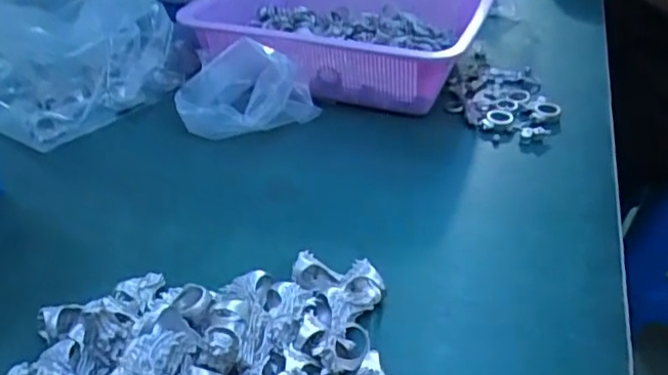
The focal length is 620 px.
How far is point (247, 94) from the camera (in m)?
0.529
